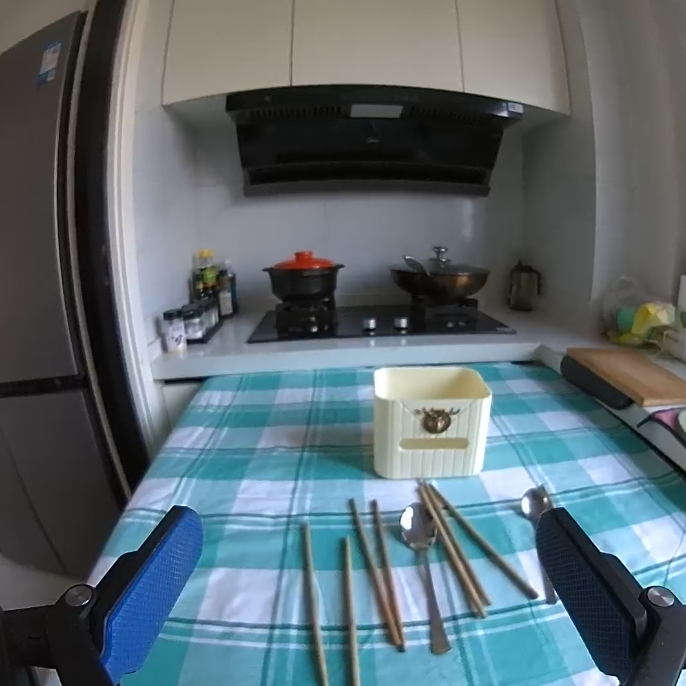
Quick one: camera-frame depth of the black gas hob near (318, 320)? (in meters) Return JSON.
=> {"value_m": 1.181}
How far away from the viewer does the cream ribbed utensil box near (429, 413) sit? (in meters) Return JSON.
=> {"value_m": 0.526}
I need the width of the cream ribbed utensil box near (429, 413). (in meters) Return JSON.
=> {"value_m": 0.159}
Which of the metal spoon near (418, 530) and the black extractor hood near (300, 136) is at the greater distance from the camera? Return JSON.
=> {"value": "black extractor hood"}
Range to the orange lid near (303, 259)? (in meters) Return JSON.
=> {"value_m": 1.143}
